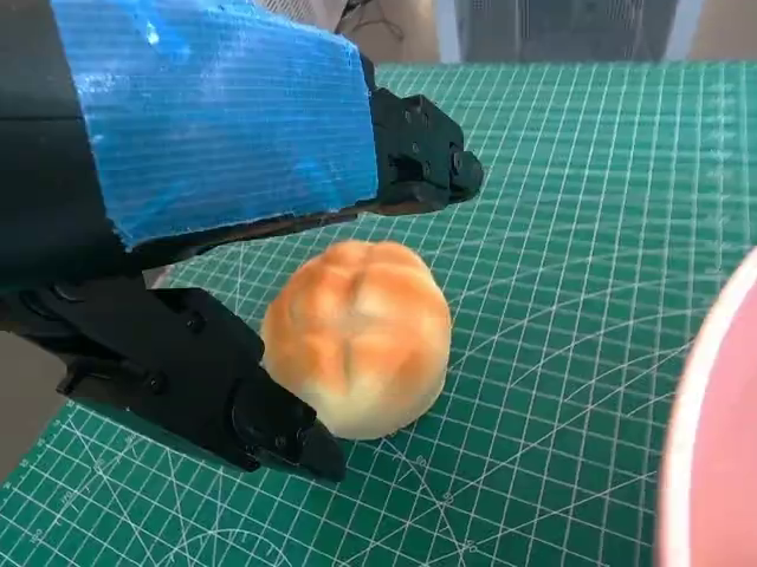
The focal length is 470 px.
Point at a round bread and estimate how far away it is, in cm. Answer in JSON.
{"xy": [357, 337], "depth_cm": 15.1}
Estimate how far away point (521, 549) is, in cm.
14.3
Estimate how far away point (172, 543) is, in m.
0.168
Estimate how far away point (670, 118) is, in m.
0.242
